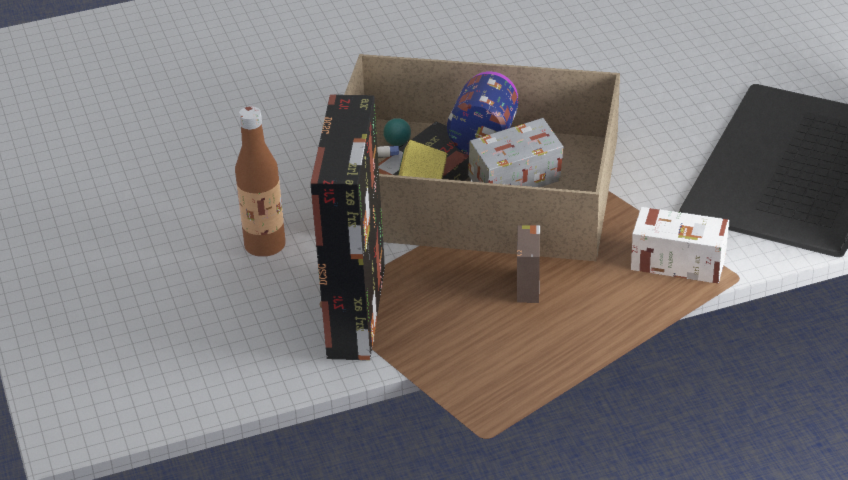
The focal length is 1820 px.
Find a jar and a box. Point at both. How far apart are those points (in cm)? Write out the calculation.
Jar: pixel (482, 109), depth ≈ 261.2 cm
Box: pixel (528, 264), depth ≈ 246.4 cm
Offset across the image ≈ 22.8 cm
Depth offset = 261.2 - 246.4 = 14.8 cm
Straight-line distance = sqrt(offset across the image^2 + depth offset^2) = sqrt(22.8^2 + 14.8^2) = 27.2 cm
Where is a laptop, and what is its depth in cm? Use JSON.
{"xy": [780, 171], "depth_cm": 270.0}
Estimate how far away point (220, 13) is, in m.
3.12
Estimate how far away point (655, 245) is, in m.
2.52
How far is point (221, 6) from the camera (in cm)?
313.7
